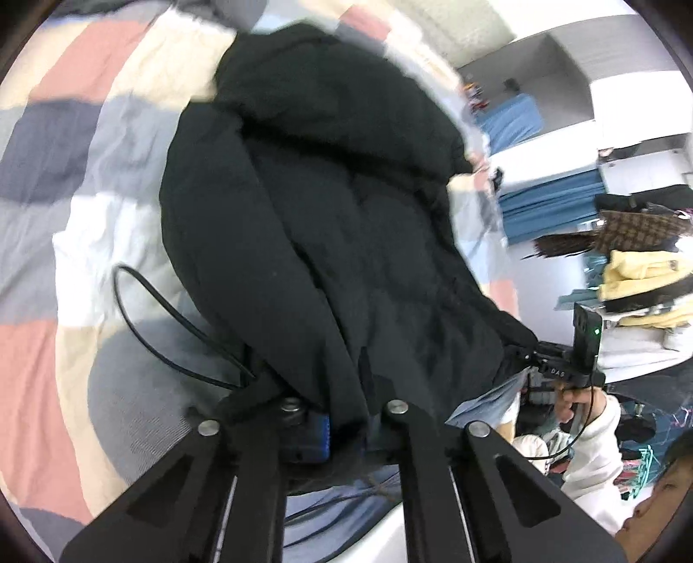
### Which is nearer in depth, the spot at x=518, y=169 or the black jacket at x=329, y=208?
The black jacket at x=329, y=208.

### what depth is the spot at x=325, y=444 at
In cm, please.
7.0cm.

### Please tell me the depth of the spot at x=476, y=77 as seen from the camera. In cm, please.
109.9cm.

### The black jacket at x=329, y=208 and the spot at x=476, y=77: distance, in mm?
1659mm.

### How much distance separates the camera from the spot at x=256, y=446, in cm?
6.2cm.

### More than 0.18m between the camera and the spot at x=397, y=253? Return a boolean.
True

